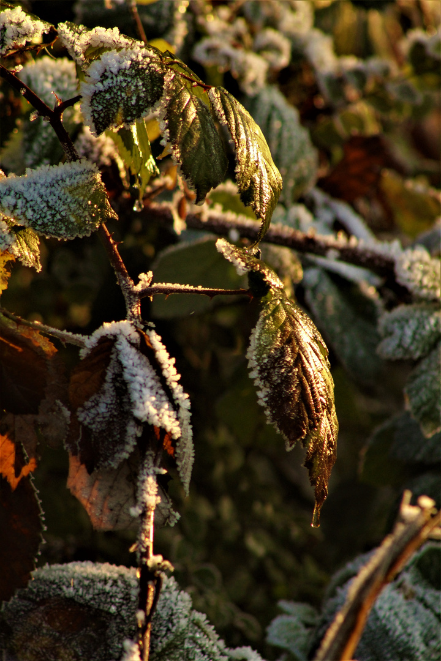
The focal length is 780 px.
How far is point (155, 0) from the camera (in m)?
0.272
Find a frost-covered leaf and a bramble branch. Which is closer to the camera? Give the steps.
Frost-covered leaf: pixel (291, 372), depth ≈ 17.7 cm
Bramble branch: pixel (283, 238), depth ≈ 25.5 cm
Depths: 17.7 < 25.5
Answer: frost-covered leaf
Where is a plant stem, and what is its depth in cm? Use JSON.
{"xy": [188, 290], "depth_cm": 17.8}
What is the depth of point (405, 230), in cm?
35.4
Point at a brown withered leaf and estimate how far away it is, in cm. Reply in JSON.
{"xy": [100, 409], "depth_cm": 17.5}
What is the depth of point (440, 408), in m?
0.232
